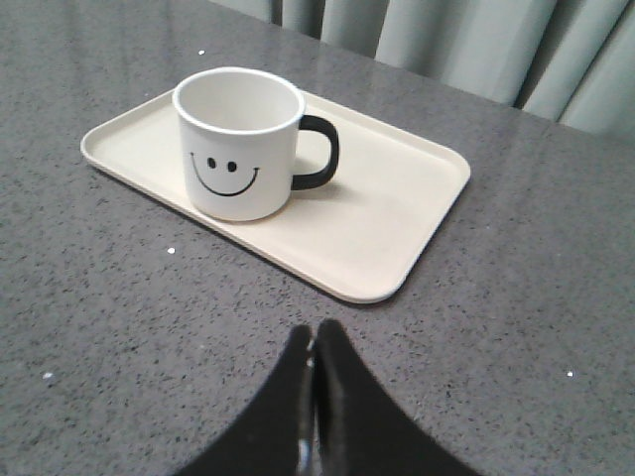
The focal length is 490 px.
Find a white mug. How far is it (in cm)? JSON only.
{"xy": [241, 114], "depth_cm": 40.5}
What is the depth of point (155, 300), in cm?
32.6
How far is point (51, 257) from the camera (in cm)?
34.4
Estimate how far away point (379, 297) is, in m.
0.330
